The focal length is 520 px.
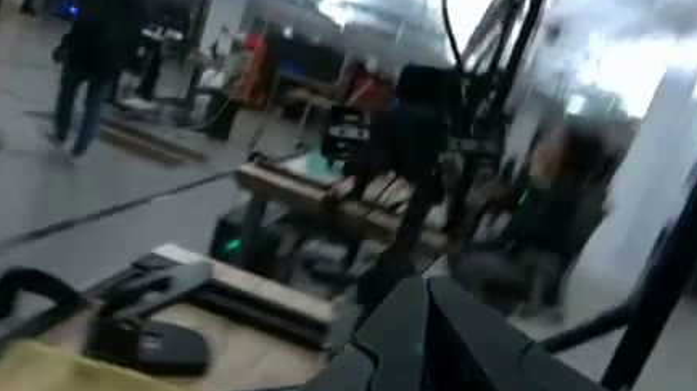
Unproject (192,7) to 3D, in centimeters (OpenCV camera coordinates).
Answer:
(-157.9, -191.6, 548.3)

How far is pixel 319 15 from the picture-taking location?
5309 millimetres

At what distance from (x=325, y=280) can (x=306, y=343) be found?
2.125 meters

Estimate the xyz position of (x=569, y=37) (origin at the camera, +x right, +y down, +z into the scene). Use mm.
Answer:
(1790, -1279, 4130)

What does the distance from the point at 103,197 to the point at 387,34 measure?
304.5cm

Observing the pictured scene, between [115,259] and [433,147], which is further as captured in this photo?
[115,259]

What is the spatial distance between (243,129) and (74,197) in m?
2.387

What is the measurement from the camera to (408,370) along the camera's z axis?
0.213 feet

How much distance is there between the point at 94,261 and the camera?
107.49 inches

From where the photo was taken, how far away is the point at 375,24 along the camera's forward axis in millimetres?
5217

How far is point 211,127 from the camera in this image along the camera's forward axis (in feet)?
18.658

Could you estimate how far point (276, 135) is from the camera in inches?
219.79

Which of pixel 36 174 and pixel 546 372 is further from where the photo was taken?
pixel 36 174

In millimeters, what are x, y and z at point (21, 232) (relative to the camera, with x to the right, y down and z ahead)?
(-1672, 193, 2780)

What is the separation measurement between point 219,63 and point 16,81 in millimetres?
1843

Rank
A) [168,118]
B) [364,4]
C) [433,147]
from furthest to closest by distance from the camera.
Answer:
[168,118] > [364,4] > [433,147]

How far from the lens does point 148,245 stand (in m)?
3.121

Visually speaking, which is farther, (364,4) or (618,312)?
(364,4)

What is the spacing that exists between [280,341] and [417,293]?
727 mm

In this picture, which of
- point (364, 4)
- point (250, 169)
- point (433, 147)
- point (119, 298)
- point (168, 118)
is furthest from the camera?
point (168, 118)

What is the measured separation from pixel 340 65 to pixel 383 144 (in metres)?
4.974

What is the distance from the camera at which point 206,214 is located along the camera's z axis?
12.858ft

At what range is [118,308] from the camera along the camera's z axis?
0.656 meters
